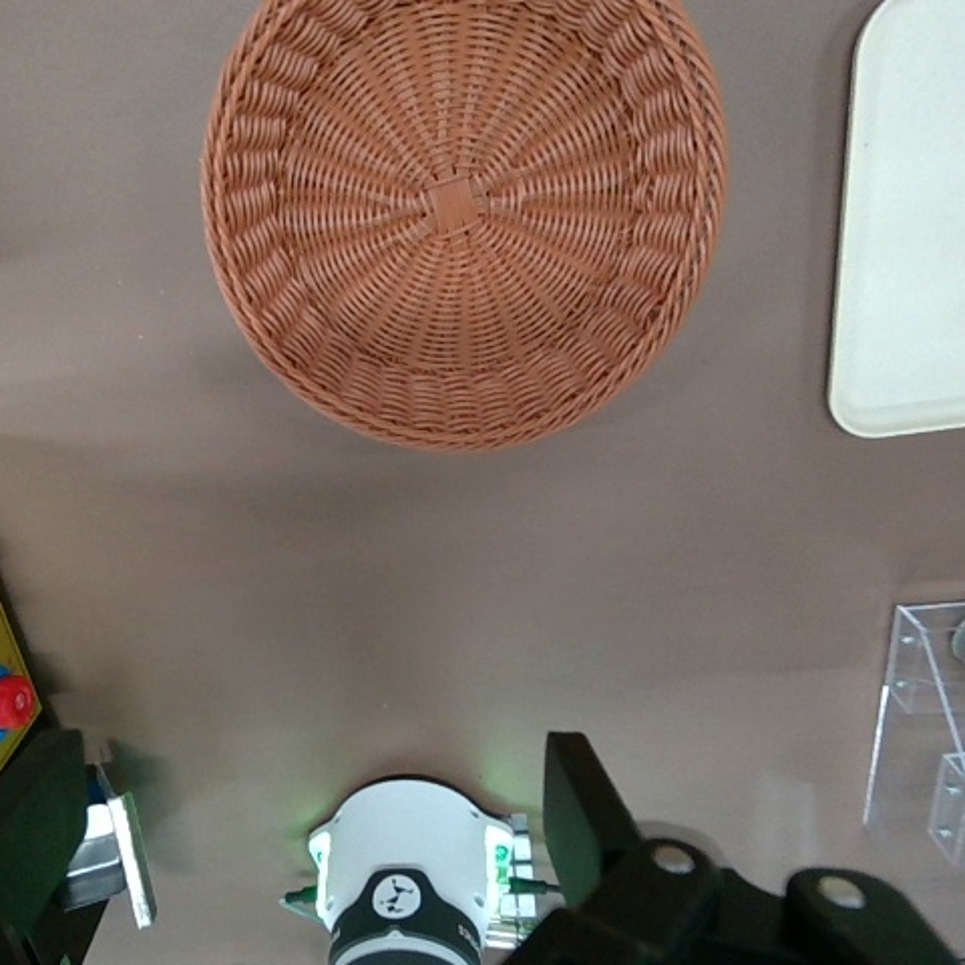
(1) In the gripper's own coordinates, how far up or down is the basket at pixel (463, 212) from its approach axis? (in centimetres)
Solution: 16.9 centimetres up
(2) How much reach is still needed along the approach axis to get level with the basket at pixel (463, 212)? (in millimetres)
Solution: 345 millimetres
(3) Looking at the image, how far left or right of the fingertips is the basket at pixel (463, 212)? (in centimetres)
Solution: 6.5 centimetres right
